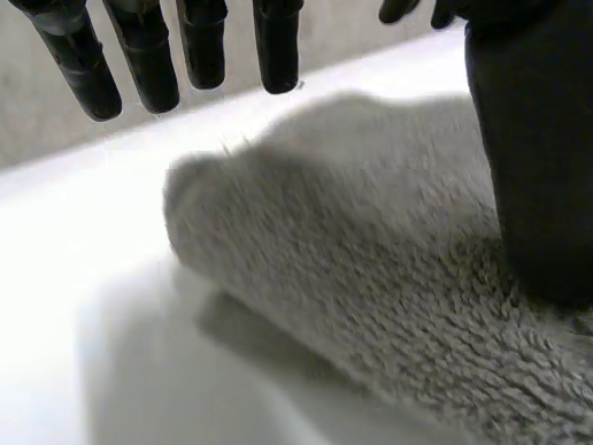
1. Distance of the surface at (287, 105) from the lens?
0.600 m
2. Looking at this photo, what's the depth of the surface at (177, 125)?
0.602 m
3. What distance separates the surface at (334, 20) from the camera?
0.721 m
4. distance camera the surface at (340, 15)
0.723 m
